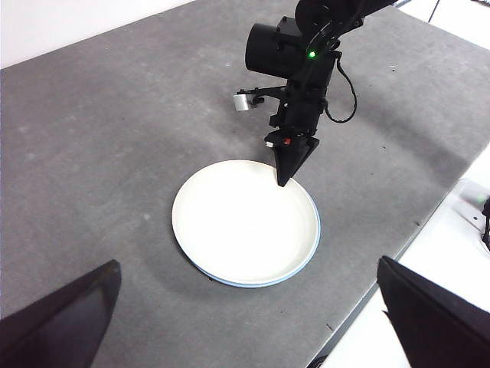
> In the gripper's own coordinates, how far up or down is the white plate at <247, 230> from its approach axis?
Down by 16.0 cm.
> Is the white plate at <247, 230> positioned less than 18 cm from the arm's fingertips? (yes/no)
No.
